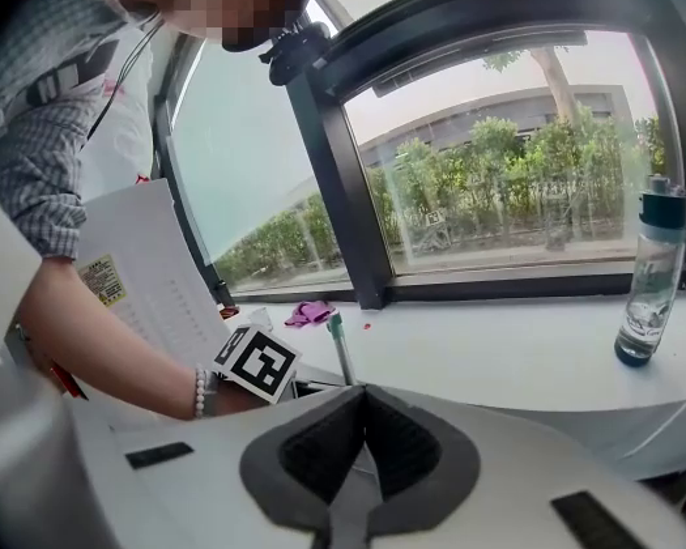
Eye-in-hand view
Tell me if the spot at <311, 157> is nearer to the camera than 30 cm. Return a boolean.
false
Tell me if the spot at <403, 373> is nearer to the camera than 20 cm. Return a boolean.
false
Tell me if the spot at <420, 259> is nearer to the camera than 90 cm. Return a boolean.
true
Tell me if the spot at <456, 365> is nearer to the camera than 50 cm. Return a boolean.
true
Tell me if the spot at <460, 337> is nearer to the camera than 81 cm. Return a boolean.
true
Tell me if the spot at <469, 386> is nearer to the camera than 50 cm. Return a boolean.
true
